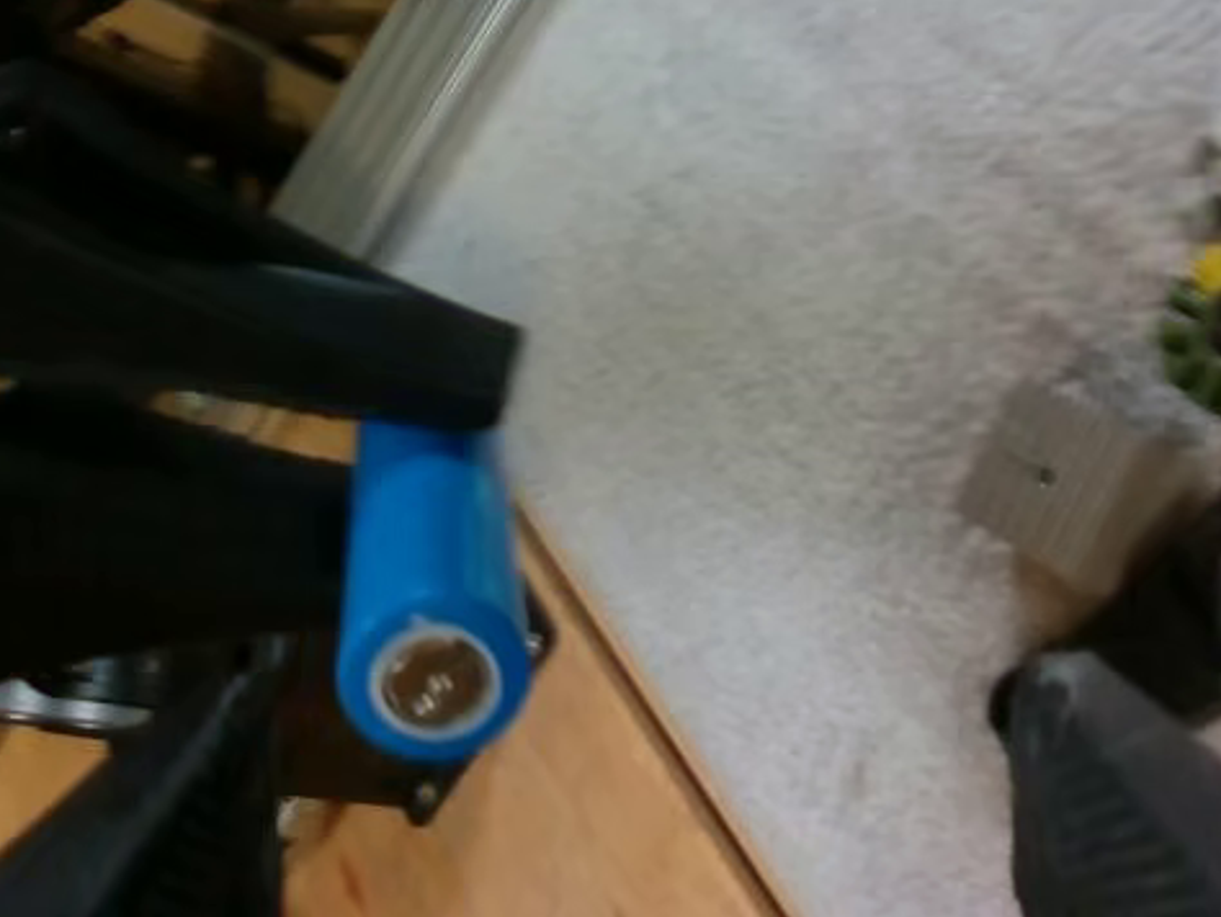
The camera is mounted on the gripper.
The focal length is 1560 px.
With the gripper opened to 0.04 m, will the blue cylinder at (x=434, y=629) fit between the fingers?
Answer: yes
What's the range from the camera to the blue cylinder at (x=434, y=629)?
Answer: About 0.152 m from the camera.
